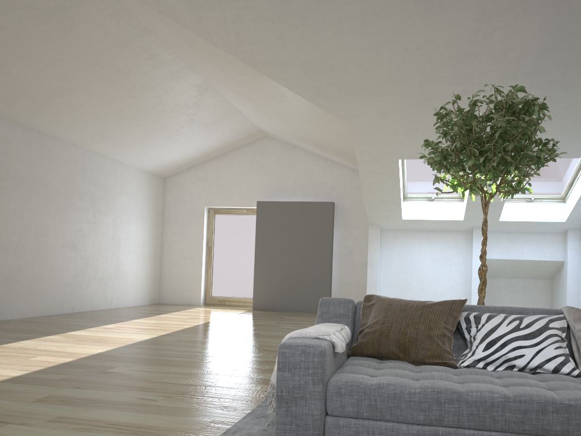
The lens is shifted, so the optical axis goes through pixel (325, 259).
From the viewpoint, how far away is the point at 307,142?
9446 millimetres

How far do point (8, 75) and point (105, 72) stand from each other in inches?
44.1

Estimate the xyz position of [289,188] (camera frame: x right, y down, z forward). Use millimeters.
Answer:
(-752, -1496, 10611)

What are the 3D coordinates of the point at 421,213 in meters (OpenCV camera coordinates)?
(1.69, -0.82, 8.85)

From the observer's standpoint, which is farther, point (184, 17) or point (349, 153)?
point (349, 153)

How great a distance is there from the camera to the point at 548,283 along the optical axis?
957 cm

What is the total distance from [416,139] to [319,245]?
12.6ft

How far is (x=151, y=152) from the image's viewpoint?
958 centimetres

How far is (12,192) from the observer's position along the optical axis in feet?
23.2

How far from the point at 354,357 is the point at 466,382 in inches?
25.2

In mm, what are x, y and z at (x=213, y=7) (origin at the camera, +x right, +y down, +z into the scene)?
(-1143, -2565, 5125)

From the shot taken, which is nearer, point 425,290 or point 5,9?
point 5,9

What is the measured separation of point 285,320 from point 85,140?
4.41m

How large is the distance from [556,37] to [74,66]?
5.60 m

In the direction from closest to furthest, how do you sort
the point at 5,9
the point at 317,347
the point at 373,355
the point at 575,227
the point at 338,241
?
the point at 317,347
the point at 373,355
the point at 5,9
the point at 575,227
the point at 338,241

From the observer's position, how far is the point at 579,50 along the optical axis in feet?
16.9

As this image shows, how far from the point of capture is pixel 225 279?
11.0 meters

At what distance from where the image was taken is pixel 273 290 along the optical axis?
1028 centimetres

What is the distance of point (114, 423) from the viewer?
2647mm

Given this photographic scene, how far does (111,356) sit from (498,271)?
23.6ft

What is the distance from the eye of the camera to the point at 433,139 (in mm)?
6741

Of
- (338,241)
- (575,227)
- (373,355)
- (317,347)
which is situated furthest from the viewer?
(338,241)

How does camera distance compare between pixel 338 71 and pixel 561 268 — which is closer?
pixel 338 71
